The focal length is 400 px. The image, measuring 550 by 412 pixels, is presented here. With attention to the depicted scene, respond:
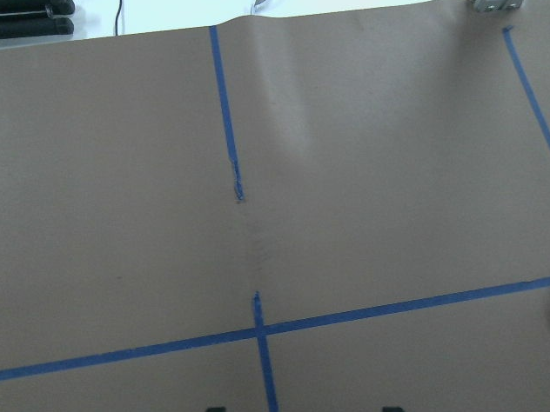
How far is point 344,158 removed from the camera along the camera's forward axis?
491 millimetres

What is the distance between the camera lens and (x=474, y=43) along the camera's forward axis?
1.806ft

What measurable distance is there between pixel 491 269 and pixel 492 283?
0.016 meters

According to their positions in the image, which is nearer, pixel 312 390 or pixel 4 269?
pixel 312 390

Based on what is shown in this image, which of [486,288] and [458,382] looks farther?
[486,288]

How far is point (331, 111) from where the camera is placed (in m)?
0.511

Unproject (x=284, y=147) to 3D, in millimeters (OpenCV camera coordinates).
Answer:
(11, -72, 494)

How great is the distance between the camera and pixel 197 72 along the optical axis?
525mm

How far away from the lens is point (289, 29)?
1.803 feet

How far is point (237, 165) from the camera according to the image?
48.5 cm

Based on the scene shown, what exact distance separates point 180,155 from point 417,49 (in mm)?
345

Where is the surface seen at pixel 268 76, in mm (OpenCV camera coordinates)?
(-8, -168, 525)

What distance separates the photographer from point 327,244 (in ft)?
1.501

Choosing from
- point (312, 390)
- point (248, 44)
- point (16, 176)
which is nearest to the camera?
point (312, 390)

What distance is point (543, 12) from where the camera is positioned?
0.572 m

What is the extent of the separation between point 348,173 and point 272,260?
0.457 feet

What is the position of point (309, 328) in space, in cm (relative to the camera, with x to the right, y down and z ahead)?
(3.6, 13.0, 42.8)

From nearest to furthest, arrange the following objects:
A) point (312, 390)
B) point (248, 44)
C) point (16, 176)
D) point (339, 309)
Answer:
point (312, 390), point (339, 309), point (16, 176), point (248, 44)

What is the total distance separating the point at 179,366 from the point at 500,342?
33.9cm

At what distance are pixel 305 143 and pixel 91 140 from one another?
259 millimetres

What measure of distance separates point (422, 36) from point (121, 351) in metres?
0.542

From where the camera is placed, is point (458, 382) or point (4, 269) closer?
point (458, 382)

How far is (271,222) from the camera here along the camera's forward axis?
46.4 centimetres
